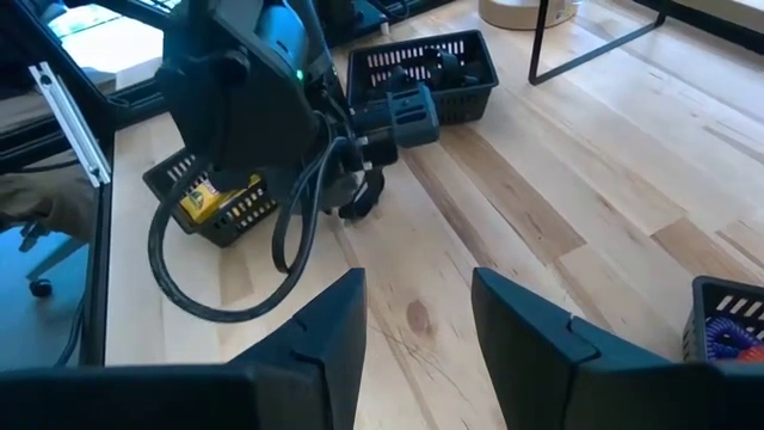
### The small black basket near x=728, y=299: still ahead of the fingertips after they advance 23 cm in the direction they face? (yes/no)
No.

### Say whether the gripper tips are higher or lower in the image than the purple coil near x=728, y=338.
Higher.

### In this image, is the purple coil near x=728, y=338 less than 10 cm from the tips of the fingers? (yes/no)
No.

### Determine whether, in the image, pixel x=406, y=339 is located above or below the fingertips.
Below.

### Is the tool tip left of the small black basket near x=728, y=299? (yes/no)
Yes.

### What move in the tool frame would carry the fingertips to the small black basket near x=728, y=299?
Right: 19.3 cm, down: 7.4 cm, forward: 10.3 cm.

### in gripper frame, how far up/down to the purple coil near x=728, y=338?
Down: 9.6 cm.

